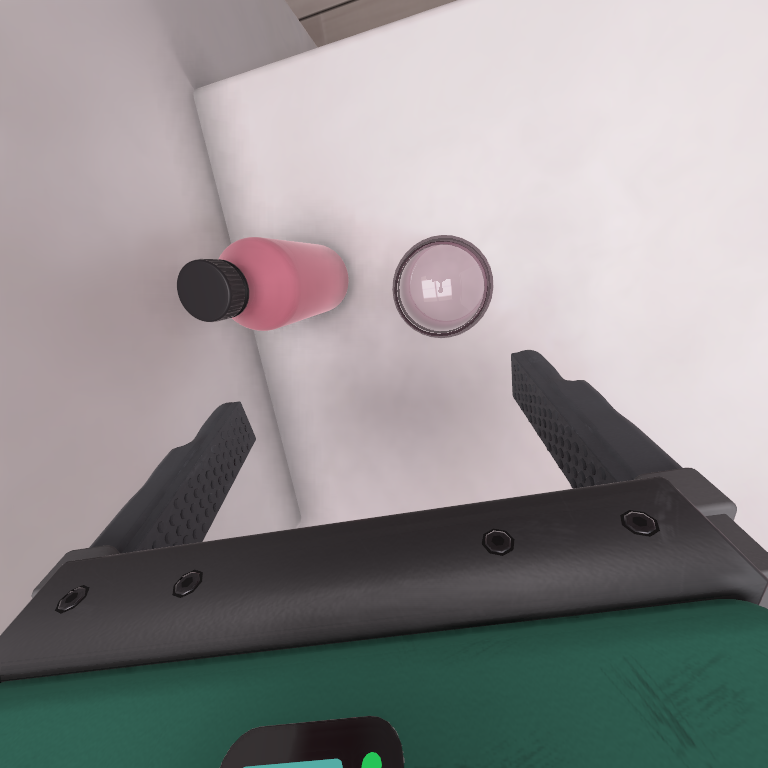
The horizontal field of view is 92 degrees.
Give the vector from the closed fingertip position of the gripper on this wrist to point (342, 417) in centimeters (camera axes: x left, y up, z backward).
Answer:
(3.4, -2.4, -17.7)

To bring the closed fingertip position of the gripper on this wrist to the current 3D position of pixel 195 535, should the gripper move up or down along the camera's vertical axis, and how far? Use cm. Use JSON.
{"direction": "down", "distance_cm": 3.9}

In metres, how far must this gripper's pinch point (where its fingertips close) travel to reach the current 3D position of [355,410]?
0.17

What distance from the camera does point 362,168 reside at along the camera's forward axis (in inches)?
10.39

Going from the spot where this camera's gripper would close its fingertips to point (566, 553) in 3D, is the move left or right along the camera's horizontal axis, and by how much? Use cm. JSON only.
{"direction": "right", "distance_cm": 2.9}

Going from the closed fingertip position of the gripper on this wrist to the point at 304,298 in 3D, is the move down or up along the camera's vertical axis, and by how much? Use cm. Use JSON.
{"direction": "up", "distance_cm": 5.6}

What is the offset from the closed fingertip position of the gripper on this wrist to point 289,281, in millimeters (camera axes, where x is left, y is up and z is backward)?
(48, 61, -45)

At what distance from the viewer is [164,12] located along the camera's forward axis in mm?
252

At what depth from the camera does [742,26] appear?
20.2cm

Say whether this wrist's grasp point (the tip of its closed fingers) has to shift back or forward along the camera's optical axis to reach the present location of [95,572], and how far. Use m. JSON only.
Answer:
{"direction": "back", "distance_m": 0.086}

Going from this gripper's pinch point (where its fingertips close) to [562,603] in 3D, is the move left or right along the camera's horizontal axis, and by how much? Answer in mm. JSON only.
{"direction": "right", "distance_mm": 26}

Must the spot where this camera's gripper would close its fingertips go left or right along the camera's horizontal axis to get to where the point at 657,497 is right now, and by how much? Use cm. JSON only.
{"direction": "right", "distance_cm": 4.6}

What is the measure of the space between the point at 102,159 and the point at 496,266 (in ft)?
0.81

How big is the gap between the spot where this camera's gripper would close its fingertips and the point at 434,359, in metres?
0.15

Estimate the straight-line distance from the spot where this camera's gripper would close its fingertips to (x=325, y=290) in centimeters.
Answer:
11.8

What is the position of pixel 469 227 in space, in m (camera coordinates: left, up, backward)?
(-0.061, 0.111, -0.261)

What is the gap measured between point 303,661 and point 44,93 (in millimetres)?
262

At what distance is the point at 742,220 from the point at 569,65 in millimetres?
143

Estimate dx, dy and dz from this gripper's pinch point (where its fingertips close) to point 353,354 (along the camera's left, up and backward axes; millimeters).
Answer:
(22, 31, -157)

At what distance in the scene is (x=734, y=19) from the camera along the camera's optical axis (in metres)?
0.20
